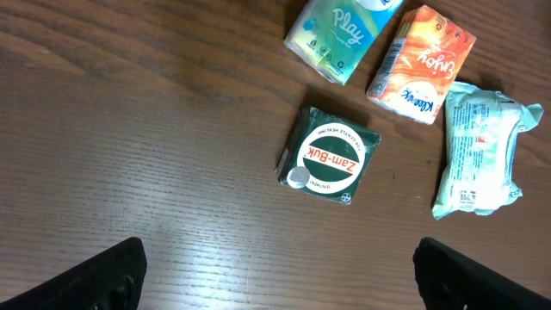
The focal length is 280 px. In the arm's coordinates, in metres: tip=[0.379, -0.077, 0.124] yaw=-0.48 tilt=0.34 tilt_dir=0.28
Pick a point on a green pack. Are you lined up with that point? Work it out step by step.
Green pack: pixel (331, 145)
Spot straight below the gripper: (233, 162)
Offset right in the picture ≈ 0.069 m
Offset up in the picture ≈ 0.017 m
Picture right, in the arm's axes = (cos(yaw), sin(yaw)) = (cos(-0.48), sin(-0.48)) = (0.887, -0.462)
Picture up, in the arm's axes = (-sin(yaw), cos(yaw)) = (0.462, 0.887)
Move = offset right × picture right + offset up × picture up = 0.069 × (0.887, -0.462) + 0.017 × (0.462, 0.887) = (0.069, -0.017) m
New position = tip + move = (0.379, -0.077) + (0.069, -0.017) = (0.448, -0.094) m
Length of the move = √(0.069² + (-0.017)²) = 0.071 m
Lined up (within 0.02 m)? 0.071 ≥ 0.02, so no
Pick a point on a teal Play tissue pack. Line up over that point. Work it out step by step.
Teal Play tissue pack: pixel (339, 25)
Spot straight below the gripper: (233, 162)
Offset right in the picture ≈ 0.067 m
Offset up in the picture ≈ 0.097 m
Picture right, in the arm's axes = (cos(yaw), sin(yaw)) = (cos(-0.48), sin(-0.48)) = (0.887, -0.462)
Picture up, in the arm's axes = (-sin(yaw), cos(yaw)) = (0.462, 0.887)
Move = offset right × picture right + offset up × picture up = 0.067 × (0.887, -0.462) + 0.097 × (0.462, 0.887) = (0.104, 0.055) m
New position = tip + move = (0.379, -0.077) + (0.104, 0.055) = (0.483, -0.022) m
Length of the move = √(0.104² + 0.055²) = 0.118 m
Lined up to begin with (within 0.02 m)? 0.118 ≥ 0.02, so no
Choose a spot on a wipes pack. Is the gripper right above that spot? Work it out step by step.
Wipes pack: pixel (486, 117)
Spot straight below the gripper: (233, 162)
Offset right in the picture ≈ 0.203 m
Offset up in the picture ≈ 0.037 m
Picture right, in the arm's axes = (cos(yaw), sin(yaw)) = (cos(-0.48), sin(-0.48)) = (0.887, -0.462)
Picture up, in the arm's axes = (-sin(yaw), cos(yaw)) = (0.462, 0.887)
Move = offset right × picture right + offset up × picture up = 0.203 × (0.887, -0.462) + 0.037 × (0.462, 0.887) = (0.197, -0.061) m
New position = tip + move = (0.379, -0.077) + (0.197, -0.061) = (0.576, -0.138) m
Length of the move = √(0.197² + (-0.061)²) = 0.206 m
Lined up (within 0.02 m)? 0.206 ≥ 0.02, so no
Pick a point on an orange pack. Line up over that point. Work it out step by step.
Orange pack: pixel (431, 46)
Spot straight below the gripper: (233, 162)
Offset right in the picture ≈ 0.141 m
Offset up in the picture ≈ 0.089 m
Picture right, in the arm's axes = (cos(yaw), sin(yaw)) = (cos(-0.48), sin(-0.48)) = (0.887, -0.462)
Picture up, in the arm's axes = (-sin(yaw), cos(yaw)) = (0.462, 0.887)
Move = offset right × picture right + offset up × picture up = 0.141 × (0.887, -0.462) + 0.089 × (0.462, 0.887) = (0.166, 0.014) m
New position = tip + move = (0.379, -0.077) + (0.166, 0.014) = (0.545, -0.063) m
Length of the move = √(0.166² + 0.014²) = 0.167 m
Lined up to begin with (within 0.02 m)? 0.167 ≥ 0.02, so no
